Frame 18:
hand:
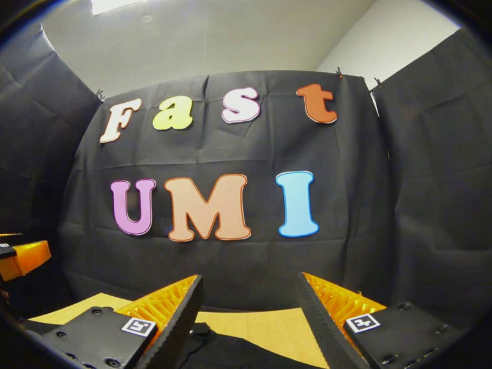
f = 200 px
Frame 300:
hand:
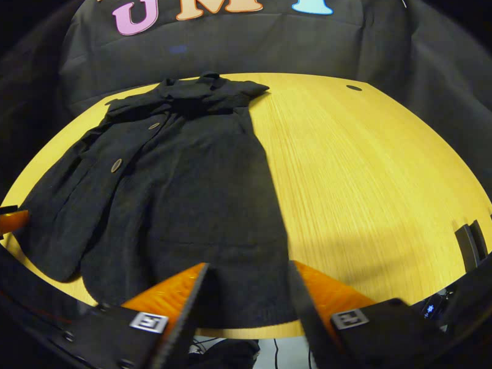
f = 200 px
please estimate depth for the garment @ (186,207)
20 centimetres

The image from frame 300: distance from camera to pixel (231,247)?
17 centimetres

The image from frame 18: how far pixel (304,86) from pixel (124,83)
203 centimetres

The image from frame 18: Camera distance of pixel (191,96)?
94 centimetres

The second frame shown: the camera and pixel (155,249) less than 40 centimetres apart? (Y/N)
Y

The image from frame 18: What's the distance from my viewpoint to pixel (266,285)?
77 centimetres

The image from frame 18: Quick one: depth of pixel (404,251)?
73 centimetres

